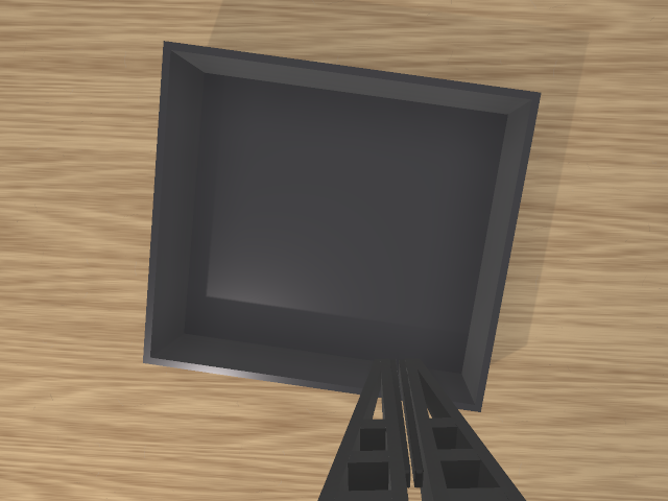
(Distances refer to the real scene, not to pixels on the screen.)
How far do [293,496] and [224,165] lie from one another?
27.5cm

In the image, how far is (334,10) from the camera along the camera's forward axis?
29.6 centimetres

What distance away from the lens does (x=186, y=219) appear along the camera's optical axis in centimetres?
31.5

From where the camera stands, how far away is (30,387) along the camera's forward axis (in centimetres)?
36.5

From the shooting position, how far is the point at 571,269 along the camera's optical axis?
300 millimetres

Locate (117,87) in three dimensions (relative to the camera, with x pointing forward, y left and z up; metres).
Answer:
(0.322, 0.158, 0.120)

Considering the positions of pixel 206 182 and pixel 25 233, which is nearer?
pixel 206 182

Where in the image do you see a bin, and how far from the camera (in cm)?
(331,220), 31.3 cm

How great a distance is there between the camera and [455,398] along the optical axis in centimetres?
27.7

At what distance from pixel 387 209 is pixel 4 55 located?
0.995ft

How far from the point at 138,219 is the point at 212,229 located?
0.059 metres

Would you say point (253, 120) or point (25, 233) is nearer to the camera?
point (253, 120)

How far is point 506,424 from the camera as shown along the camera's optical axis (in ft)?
1.057

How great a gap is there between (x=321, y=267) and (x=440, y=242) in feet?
0.302

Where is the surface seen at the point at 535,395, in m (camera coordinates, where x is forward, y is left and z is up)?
(0.316, -0.160, -0.114)

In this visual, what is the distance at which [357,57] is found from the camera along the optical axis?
0.298 metres

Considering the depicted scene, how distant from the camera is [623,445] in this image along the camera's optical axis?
31.3 cm
